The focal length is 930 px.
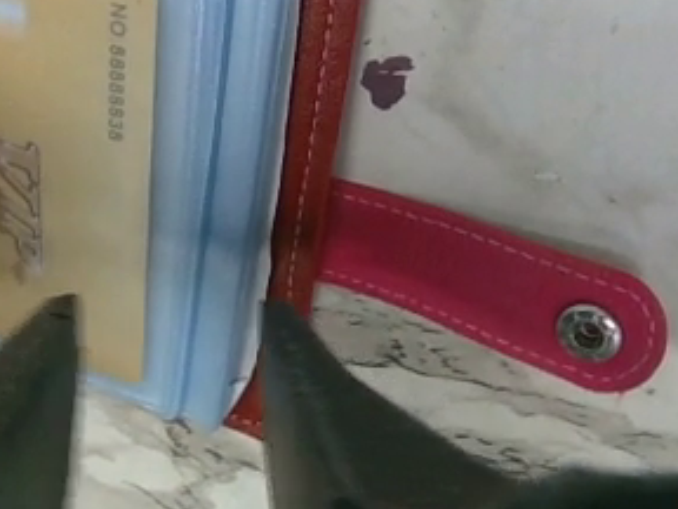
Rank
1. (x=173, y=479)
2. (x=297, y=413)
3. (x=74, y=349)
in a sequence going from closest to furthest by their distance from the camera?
1. (x=297, y=413)
2. (x=74, y=349)
3. (x=173, y=479)

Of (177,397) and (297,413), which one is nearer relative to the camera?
(297,413)

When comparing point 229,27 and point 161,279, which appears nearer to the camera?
point 229,27

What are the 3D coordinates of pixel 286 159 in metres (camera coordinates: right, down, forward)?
(-0.009, -0.016, 0.156)

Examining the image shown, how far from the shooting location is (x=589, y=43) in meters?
0.14

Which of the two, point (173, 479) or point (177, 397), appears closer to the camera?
point (177, 397)

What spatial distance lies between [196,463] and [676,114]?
128mm

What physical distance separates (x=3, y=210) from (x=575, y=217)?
104 mm

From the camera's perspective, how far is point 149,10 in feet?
0.46

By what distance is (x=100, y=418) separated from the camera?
21.4 centimetres

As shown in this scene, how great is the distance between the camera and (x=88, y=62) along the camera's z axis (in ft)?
0.49

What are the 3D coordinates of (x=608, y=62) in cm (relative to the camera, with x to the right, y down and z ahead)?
(3.8, -2.8, 13.8)

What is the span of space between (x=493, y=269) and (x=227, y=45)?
5.7 centimetres

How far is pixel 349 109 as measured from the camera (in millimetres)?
153

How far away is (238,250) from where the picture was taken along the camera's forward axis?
0.538ft

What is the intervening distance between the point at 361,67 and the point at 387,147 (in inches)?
0.57

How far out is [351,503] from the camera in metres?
0.07

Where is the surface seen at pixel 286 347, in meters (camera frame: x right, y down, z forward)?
(-0.007, 0.012, 0.120)

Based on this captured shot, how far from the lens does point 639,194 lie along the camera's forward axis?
5.84 inches

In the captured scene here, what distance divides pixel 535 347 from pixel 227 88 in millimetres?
67

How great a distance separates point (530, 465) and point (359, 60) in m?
0.09

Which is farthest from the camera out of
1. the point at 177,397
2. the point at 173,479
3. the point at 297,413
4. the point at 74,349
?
the point at 173,479

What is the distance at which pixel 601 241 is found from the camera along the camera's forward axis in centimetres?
15.4
